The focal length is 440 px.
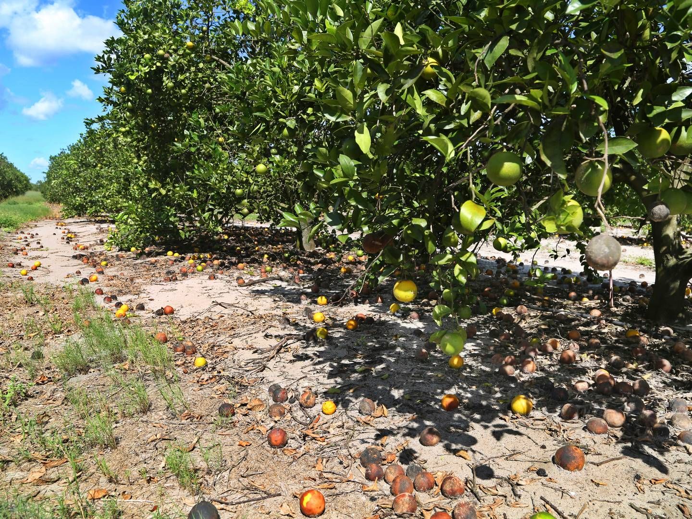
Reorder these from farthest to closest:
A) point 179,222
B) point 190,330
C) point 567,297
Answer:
1. point 179,222
2. point 567,297
3. point 190,330

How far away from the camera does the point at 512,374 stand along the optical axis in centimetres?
388

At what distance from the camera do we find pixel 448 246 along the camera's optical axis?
196cm

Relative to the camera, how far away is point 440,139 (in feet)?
5.38

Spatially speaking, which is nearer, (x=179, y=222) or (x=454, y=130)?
(x=454, y=130)

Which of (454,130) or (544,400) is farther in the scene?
(544,400)

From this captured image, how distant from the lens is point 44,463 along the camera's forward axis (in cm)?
275

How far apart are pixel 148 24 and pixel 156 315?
625cm

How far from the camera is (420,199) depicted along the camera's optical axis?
7.07 ft

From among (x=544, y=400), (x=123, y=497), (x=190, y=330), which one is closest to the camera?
(x=123, y=497)

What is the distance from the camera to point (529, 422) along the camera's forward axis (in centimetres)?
320

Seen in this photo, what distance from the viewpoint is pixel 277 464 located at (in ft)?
9.21

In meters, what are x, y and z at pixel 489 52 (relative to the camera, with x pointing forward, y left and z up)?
(1.75, -0.58, 0.83)

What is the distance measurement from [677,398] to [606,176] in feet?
9.16

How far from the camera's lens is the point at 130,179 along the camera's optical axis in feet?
36.0

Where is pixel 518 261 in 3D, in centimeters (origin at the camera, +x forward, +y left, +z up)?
(1069, -421, -4)

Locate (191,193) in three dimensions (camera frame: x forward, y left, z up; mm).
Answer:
(8477, 3003, 1271)

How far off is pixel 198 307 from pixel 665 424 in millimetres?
5321

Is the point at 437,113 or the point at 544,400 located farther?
the point at 544,400

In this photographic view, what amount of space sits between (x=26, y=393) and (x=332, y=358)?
2.64 metres

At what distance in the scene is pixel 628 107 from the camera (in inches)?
141

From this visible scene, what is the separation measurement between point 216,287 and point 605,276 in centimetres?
771

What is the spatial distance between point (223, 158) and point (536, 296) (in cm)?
561
